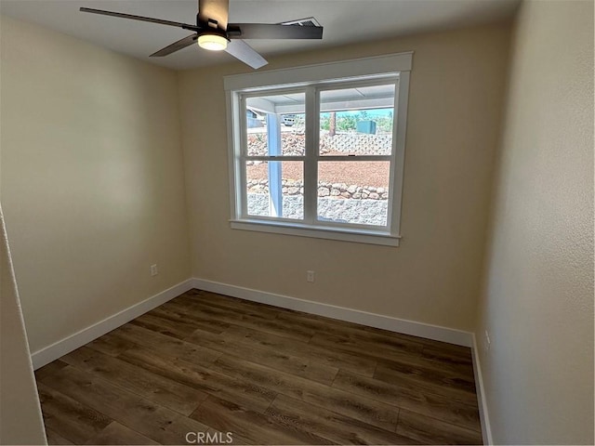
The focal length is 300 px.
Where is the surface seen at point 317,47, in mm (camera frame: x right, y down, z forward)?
(174, -1522, 2646)

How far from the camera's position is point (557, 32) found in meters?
1.17

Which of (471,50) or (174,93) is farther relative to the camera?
(174,93)

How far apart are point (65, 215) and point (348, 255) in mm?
2418

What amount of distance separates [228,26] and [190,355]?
7.68 feet

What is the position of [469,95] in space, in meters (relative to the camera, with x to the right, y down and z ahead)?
(1.29, -0.95, 2.27)

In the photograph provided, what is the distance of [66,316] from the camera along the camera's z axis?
99.2 inches

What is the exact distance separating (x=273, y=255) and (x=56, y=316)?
192 cm

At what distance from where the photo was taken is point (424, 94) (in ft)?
7.89

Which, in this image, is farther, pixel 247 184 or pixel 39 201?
pixel 247 184

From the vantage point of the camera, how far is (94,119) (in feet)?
8.50

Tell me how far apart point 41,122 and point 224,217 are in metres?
1.74

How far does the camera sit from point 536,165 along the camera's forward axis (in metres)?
1.27

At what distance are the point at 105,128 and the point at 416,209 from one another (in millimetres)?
2801

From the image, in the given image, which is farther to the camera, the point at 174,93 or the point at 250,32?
the point at 174,93

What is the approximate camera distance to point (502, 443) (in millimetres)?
1389

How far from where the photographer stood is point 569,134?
974mm

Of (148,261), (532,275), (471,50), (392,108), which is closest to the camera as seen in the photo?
(532,275)

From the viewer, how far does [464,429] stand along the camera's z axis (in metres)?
1.79

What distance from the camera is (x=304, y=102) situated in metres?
2.95

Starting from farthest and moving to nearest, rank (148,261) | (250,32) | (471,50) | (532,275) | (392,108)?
(148,261), (392,108), (471,50), (250,32), (532,275)

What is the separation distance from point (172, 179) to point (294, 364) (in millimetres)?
2337

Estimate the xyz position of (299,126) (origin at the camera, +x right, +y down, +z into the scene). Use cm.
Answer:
(2, -95, 301)
